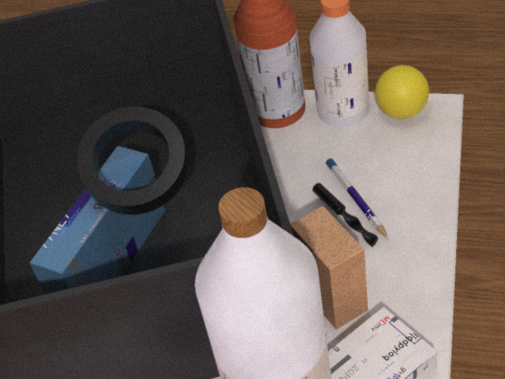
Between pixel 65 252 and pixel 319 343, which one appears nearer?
pixel 319 343

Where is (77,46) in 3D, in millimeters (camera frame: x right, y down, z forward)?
(-199, -163, 1049)

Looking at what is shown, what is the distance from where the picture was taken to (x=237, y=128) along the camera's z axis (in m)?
1.094

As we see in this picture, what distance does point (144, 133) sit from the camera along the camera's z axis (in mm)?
1107

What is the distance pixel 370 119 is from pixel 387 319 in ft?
0.987

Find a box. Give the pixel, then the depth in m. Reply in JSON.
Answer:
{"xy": [335, 265], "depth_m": 0.822}

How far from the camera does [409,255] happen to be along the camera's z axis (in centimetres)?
94.0

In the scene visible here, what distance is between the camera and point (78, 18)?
40.28 inches

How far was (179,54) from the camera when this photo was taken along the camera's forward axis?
1.085 m

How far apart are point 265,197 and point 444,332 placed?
21.5cm

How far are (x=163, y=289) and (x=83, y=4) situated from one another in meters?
0.397

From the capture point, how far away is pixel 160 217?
101.4cm

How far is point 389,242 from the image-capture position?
3.133 feet

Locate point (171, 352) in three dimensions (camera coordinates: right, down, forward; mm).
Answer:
(-73, 146, 829)

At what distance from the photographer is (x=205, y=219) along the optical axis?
1.004 metres

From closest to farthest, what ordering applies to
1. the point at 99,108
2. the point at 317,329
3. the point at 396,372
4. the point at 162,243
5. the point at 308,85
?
1. the point at 317,329
2. the point at 396,372
3. the point at 162,243
4. the point at 99,108
5. the point at 308,85

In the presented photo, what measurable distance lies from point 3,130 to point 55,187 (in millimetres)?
112

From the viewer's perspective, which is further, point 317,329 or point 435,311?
point 435,311
